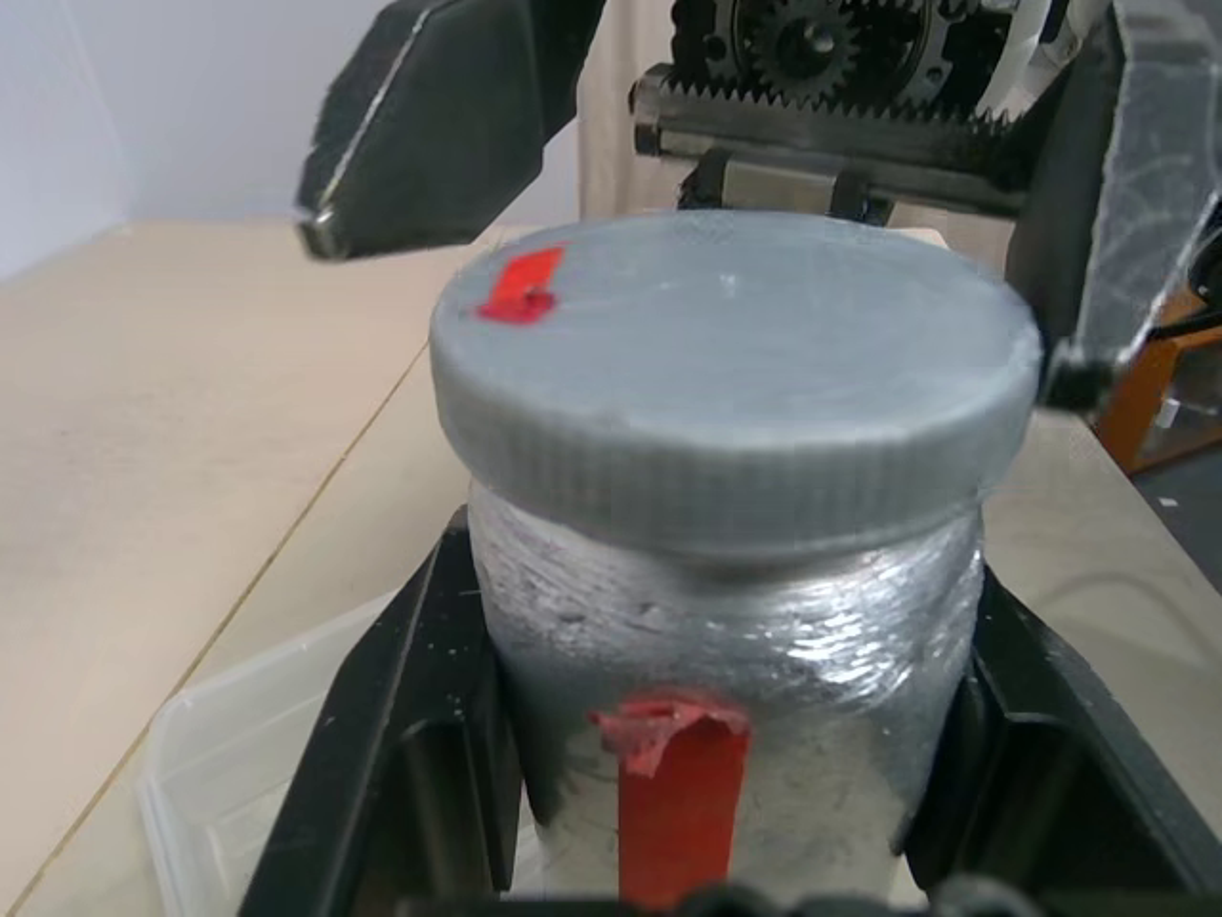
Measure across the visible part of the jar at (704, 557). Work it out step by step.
Actual size: about 4.1 cm
Edge pixels: (476, 564), (980, 549)
Size in the image = sqrt((980 - 476)^2 + (564 - 549)^2) = 504 px
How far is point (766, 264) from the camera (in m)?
0.064
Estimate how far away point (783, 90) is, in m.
0.111
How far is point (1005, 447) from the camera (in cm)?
5.4
